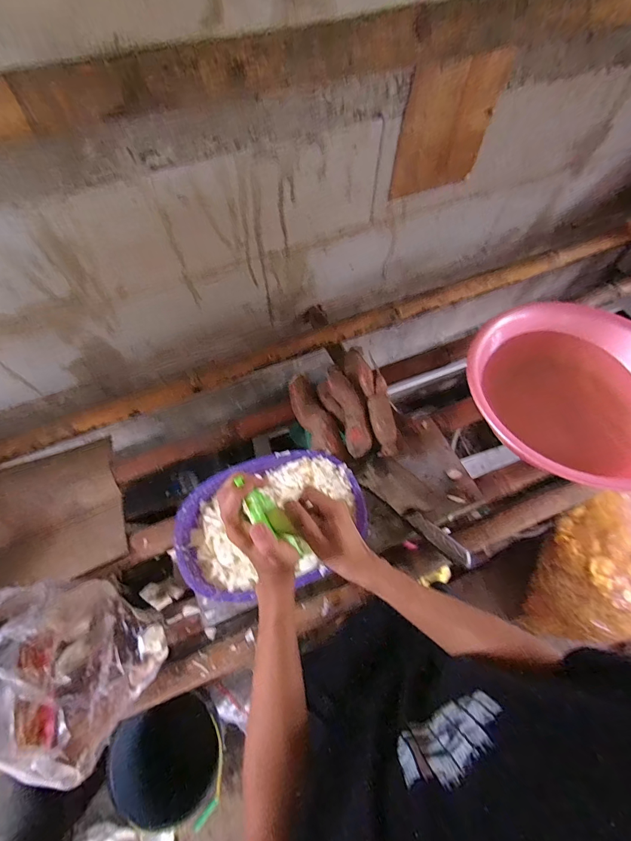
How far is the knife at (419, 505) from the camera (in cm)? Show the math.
Edges: (363, 465), (473, 561)
Actual size across the view ≈ 26.6 cm
Apparent size = √((473 − 363)² + (561 − 465)²) = 146 px
Focal length ≈ 360 px
Depth = focal length × actual size / apparent size = 360 × 26.6 / 146 = 65.6 cm
